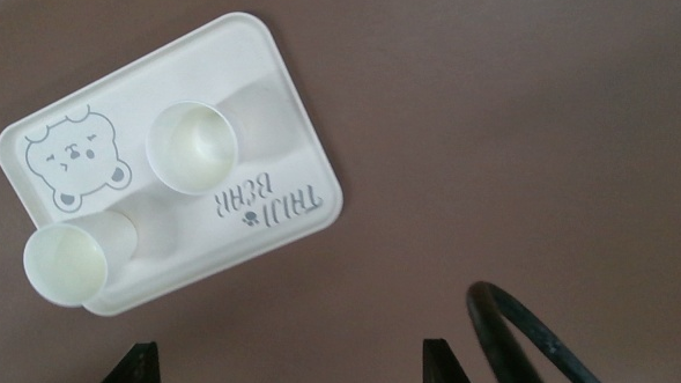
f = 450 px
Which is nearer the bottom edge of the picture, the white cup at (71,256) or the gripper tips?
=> The gripper tips.
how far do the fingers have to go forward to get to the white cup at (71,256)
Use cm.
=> 23.4
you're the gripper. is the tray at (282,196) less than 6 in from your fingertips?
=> No.
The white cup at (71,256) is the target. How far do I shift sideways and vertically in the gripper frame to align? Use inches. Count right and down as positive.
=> (-8.2, 1.3)
